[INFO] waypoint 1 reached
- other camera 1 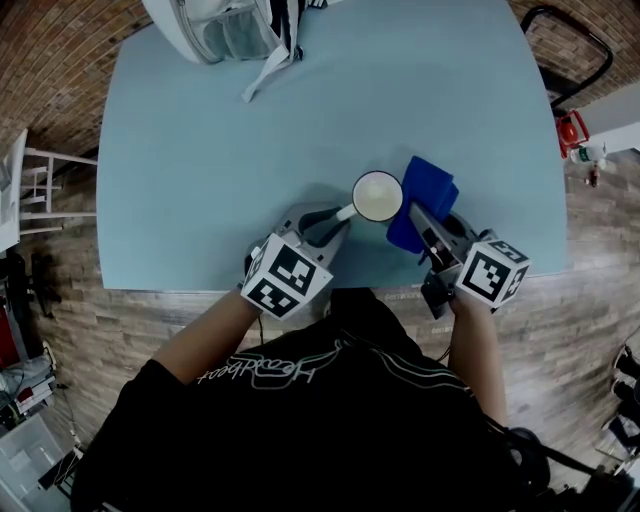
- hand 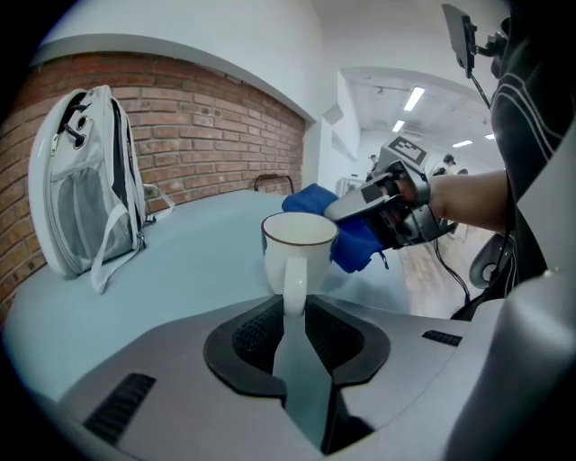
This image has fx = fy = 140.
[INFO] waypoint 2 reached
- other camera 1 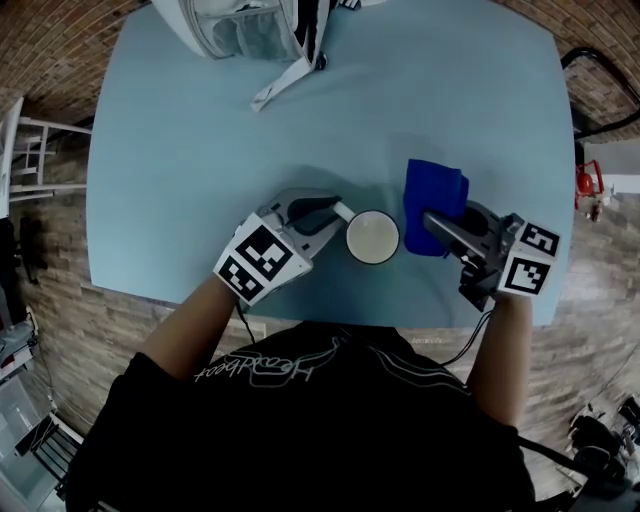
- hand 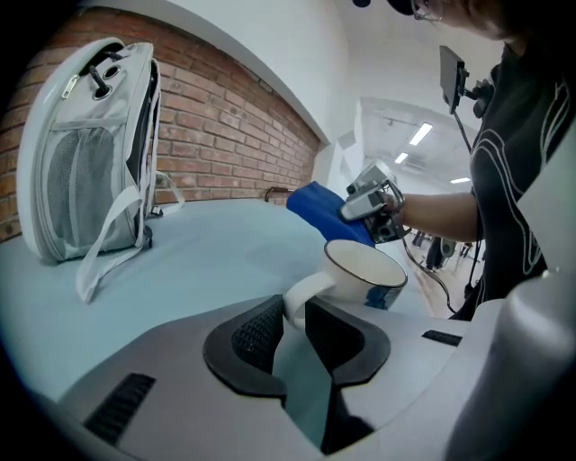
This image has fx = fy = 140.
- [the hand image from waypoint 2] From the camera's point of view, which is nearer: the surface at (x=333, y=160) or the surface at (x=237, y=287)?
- The surface at (x=237, y=287).
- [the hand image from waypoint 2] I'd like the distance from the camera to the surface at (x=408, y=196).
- Approximately 229 millimeters.
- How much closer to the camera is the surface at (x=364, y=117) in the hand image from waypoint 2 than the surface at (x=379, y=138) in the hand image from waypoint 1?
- 1730 millimeters.
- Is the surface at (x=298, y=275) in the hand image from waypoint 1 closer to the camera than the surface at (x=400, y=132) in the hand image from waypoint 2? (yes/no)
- Yes.
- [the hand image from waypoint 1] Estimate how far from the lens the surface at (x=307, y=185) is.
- Approximately 1570 millimeters.
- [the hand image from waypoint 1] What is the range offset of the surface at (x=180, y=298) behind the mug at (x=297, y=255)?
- Approximately 20 millimeters.
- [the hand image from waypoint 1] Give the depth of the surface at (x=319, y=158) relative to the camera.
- Approximately 1385 millimeters.
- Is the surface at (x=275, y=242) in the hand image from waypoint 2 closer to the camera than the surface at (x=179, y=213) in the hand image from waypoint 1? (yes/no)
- Yes.
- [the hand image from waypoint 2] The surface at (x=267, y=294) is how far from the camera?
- Approximately 170 millimeters.
